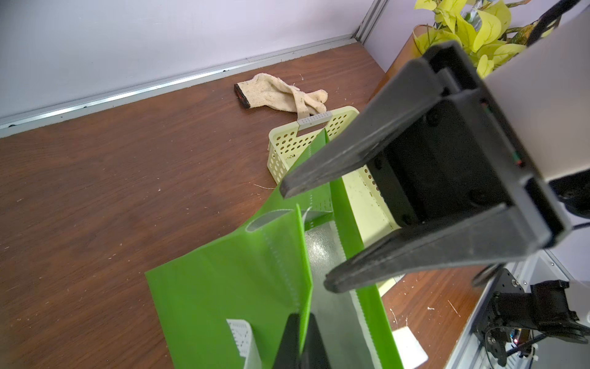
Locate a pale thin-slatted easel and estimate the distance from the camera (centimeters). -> I can't tell, because I don't see any pale thin-slatted easel.
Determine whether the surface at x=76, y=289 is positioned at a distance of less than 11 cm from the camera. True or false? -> false
